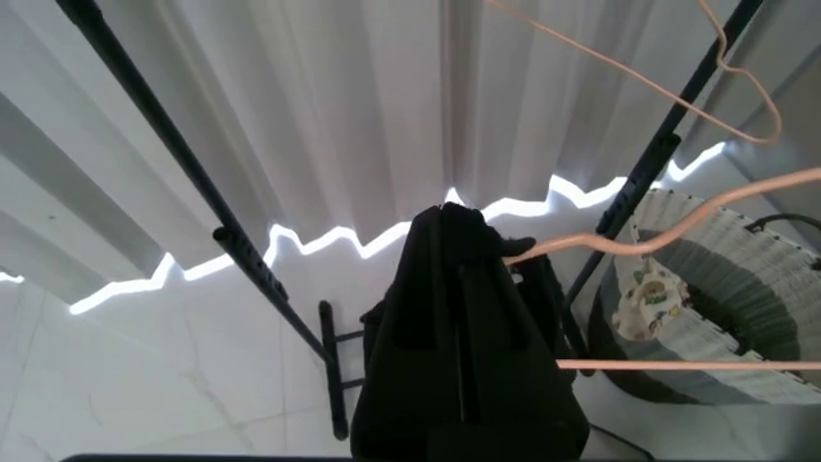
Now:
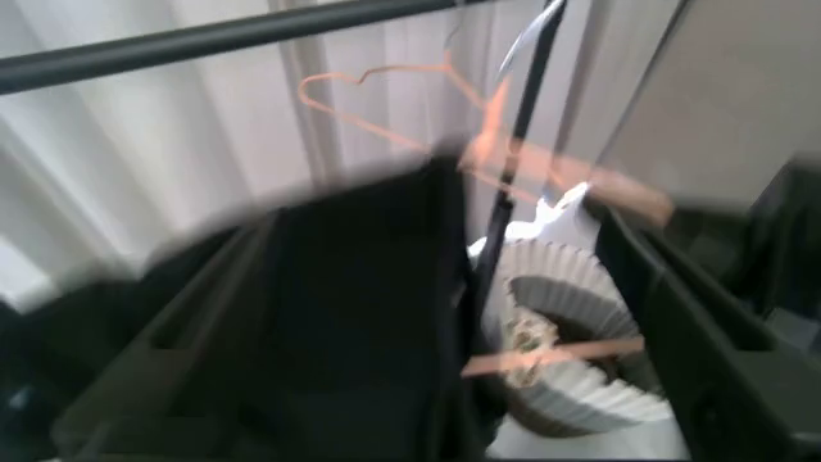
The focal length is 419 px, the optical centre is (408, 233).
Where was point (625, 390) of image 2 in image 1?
[757, 364]
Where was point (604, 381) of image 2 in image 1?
[735, 350]
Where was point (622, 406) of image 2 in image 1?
[747, 380]
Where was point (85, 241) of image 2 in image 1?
[227, 137]
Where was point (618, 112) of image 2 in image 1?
[797, 59]
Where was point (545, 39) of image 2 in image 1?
out of view
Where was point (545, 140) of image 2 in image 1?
hidden
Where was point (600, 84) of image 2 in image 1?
[787, 20]
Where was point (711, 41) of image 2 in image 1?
out of view
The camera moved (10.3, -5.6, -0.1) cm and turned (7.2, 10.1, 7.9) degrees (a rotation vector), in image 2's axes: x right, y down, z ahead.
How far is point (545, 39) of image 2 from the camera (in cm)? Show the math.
In image 1: out of view, so can't triangulate
Depth ≈ 50.4 cm
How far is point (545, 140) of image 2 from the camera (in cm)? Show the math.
In image 1: hidden, so can't triangulate
Depth ≈ 134.4 cm
